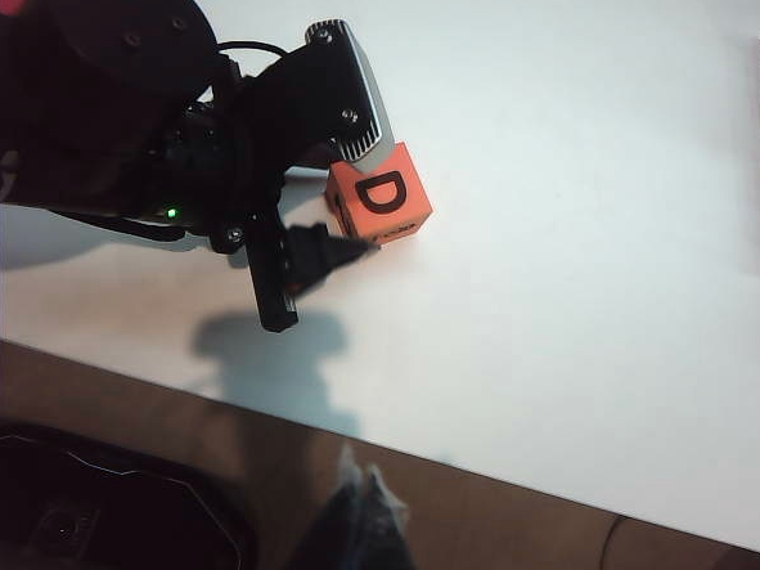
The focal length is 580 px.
The separation between the fingertips and the orange block at (381, 205) measures 28.0 cm.
